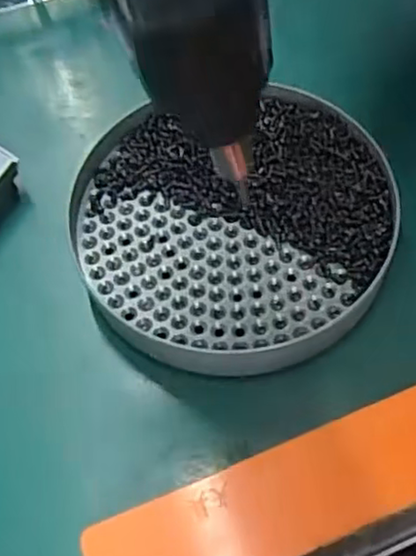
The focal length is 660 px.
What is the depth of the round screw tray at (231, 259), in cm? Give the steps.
Edges: (69, 228), (399, 228)
Actual size ≈ 12.3 cm
Apparent size = 399 − 69 = 330 px
Distance from the camera = focal length × actual size ÷ apparent size = 660 × 12.3 ÷ 330 = 24.6 cm
